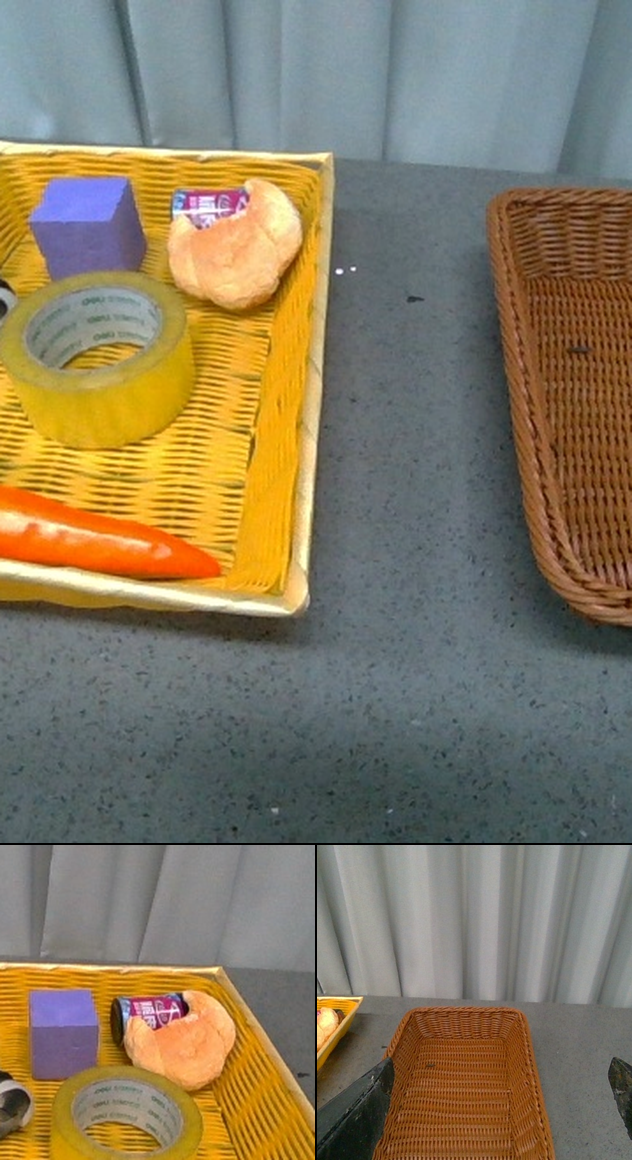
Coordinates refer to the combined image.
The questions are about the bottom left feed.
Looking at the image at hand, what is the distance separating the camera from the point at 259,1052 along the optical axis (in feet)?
1.698

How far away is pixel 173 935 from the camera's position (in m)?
0.735

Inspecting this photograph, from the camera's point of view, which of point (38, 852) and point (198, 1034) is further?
point (38, 852)

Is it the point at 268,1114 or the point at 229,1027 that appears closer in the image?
the point at 268,1114

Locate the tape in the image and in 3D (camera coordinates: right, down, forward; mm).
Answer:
[126,1137], at (-26, 111, 476)

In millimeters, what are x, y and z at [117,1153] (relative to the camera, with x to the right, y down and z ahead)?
(-27, 102, 391)

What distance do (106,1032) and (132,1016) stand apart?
5.2 centimetres

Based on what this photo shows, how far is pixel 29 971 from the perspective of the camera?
575 millimetres

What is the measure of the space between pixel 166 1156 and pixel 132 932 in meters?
0.386

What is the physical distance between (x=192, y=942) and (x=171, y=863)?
4.61 inches

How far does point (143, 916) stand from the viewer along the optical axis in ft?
2.366

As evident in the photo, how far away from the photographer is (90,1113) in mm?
463

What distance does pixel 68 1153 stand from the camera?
39.7 centimetres

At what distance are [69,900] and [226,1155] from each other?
0.349 meters

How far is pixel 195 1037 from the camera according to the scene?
0.517 m

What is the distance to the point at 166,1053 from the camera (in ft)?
1.679

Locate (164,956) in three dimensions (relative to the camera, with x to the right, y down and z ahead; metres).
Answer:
(0.006, -0.058, 0.751)
